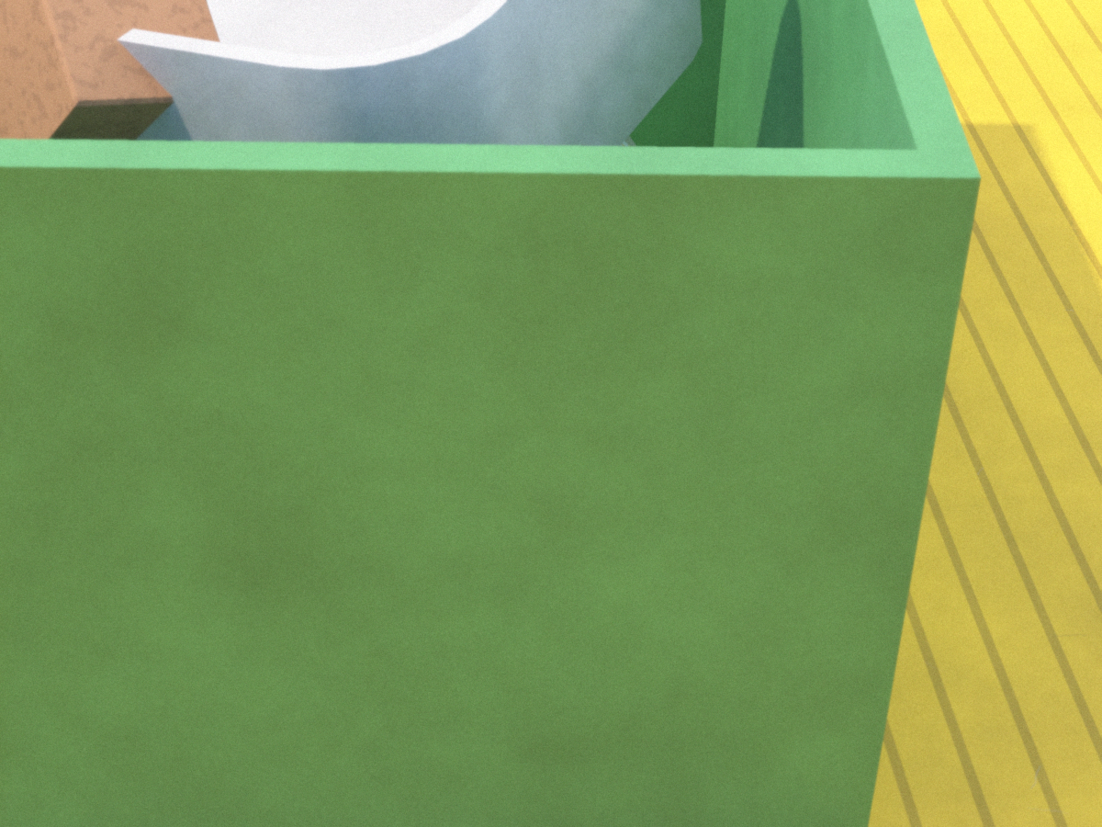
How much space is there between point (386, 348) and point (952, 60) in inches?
17.45

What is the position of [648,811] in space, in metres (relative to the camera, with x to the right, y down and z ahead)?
(0.021, 0.087, 0.454)

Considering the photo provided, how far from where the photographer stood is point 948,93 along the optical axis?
385 millimetres

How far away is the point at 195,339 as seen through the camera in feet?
1.235

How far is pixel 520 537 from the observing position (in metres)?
0.406

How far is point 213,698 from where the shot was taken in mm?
431

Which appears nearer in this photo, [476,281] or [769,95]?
[476,281]

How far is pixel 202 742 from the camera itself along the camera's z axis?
0.438 m

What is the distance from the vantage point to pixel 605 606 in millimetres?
418

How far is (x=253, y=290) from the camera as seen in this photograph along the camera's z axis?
1.215 feet

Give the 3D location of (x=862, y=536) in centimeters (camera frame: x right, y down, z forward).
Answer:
(6.1, 2.4, 40.8)

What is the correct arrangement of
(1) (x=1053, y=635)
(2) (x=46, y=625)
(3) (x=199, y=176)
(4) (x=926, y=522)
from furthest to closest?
(4) (x=926, y=522) → (1) (x=1053, y=635) → (2) (x=46, y=625) → (3) (x=199, y=176)

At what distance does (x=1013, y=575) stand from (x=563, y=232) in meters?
0.220

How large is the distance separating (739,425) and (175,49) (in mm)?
130

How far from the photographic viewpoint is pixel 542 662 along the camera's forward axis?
16.79 inches

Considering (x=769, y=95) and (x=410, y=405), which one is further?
(x=769, y=95)

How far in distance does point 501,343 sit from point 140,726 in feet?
0.405

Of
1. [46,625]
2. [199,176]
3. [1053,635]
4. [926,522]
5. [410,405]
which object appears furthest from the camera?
[926,522]

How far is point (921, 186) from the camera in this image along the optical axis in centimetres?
36.1

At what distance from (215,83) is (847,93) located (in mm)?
133

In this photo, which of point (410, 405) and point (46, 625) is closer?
point (410, 405)

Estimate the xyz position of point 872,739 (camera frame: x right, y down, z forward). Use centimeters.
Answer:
(6.9, 6.9, 44.2)
